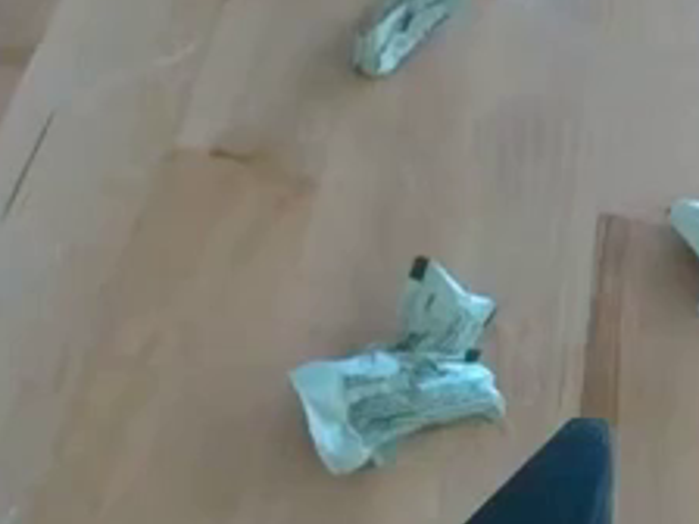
please estimate depth for the spot at [625, 500]
Measure in mm. Number only.
Answer:
275
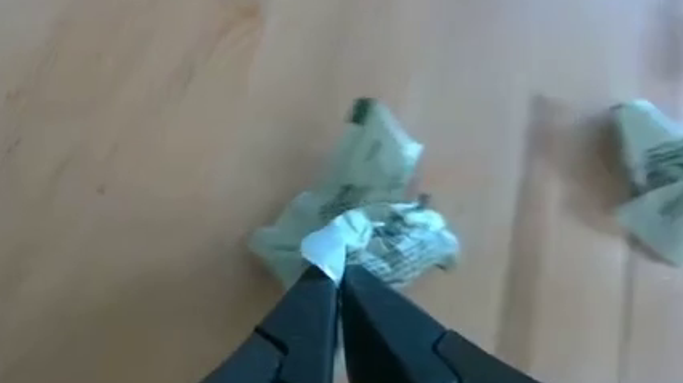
please estimate depth for the spot at [379, 247]
Measure in mm. Number only.
Answer:
123
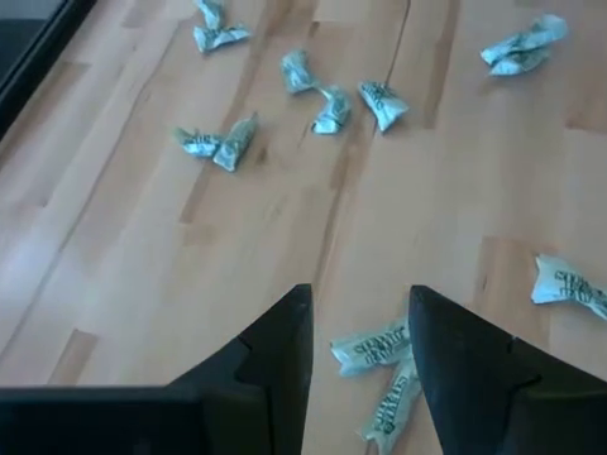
please estimate depth for the spot at [345, 279]
Measure in mm. Number only.
Answer:
267
